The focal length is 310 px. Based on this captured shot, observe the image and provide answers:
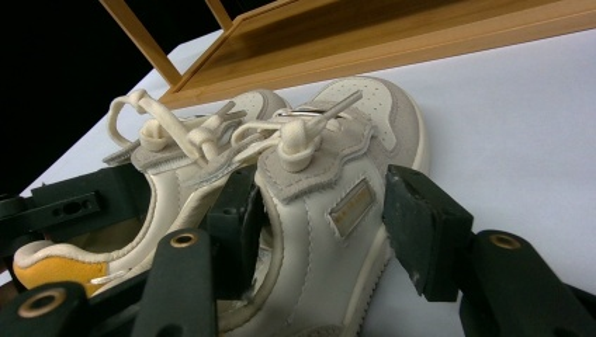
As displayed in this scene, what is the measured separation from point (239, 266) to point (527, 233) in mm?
104

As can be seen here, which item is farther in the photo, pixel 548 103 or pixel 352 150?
pixel 548 103

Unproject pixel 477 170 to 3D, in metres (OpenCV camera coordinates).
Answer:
(0.080, 0.001, 0.135)

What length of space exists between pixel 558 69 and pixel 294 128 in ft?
0.50

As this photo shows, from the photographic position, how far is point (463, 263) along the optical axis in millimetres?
65

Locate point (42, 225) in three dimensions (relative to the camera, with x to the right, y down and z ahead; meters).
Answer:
(-0.078, 0.017, 0.093)

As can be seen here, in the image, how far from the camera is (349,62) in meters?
0.23

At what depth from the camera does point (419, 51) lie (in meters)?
0.20

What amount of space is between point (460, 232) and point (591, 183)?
0.09 meters

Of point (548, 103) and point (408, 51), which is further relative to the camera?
point (408, 51)

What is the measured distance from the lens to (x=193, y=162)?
107 millimetres

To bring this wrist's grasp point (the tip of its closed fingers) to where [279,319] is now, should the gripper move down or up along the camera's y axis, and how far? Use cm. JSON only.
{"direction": "down", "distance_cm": 3.1}

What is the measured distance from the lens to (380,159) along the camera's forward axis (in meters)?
0.11

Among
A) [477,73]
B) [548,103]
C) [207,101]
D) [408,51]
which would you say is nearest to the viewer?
[548,103]

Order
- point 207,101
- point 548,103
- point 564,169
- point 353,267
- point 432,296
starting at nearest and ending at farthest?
point 432,296 → point 353,267 → point 564,169 → point 548,103 → point 207,101

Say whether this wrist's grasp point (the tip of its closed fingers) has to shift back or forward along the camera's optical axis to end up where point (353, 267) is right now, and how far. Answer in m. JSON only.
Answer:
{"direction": "back", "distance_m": 0.021}

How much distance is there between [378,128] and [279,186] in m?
0.06

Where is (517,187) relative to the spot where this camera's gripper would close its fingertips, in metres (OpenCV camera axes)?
(0.080, -0.001, 0.010)

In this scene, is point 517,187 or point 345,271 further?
point 517,187

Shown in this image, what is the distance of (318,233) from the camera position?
8.5 cm

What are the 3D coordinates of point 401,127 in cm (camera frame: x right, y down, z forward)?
(4.4, -1.8, 12.7)

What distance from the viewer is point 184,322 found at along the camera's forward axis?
0.05 metres

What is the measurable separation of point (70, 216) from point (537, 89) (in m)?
0.21

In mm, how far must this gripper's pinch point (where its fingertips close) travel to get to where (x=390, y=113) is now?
47

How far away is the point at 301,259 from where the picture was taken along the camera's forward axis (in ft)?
0.27

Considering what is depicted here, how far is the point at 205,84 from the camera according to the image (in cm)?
33.6

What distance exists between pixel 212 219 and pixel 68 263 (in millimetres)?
53
